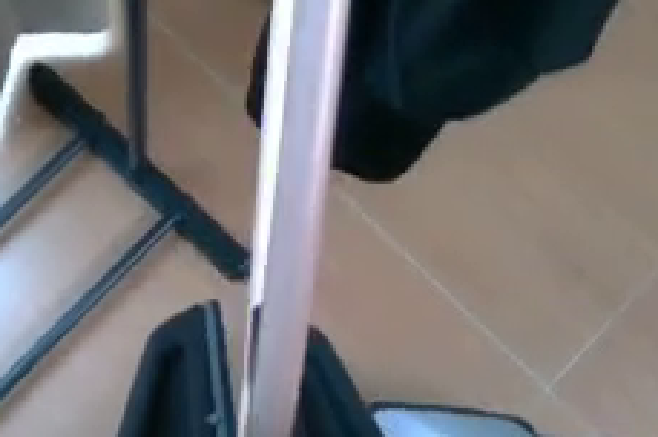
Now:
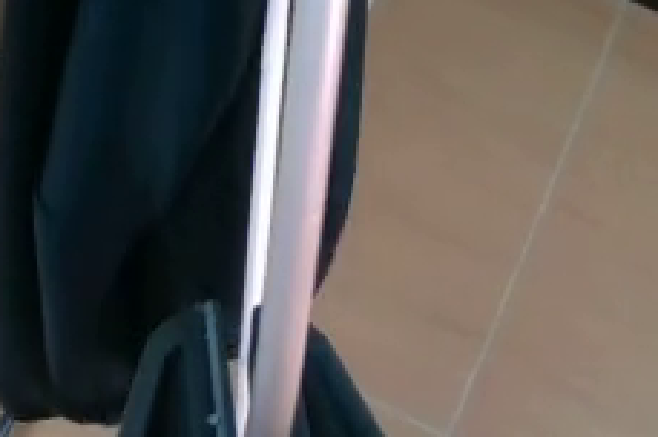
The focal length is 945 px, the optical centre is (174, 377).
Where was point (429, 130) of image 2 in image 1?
[641, 79]
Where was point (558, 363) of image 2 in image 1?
out of view
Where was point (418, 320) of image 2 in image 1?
[560, 267]
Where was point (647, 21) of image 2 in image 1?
out of view
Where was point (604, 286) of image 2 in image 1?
out of view
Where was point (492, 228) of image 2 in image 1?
out of view
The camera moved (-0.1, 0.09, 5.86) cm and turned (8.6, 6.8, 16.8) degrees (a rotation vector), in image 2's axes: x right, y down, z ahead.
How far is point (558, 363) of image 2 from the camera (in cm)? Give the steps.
In image 1: out of view, so can't triangulate
Depth by eye ≈ 129.4 cm
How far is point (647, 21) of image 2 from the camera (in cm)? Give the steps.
In image 1: out of view, so can't triangulate
Depth by eye ≈ 149.3 cm
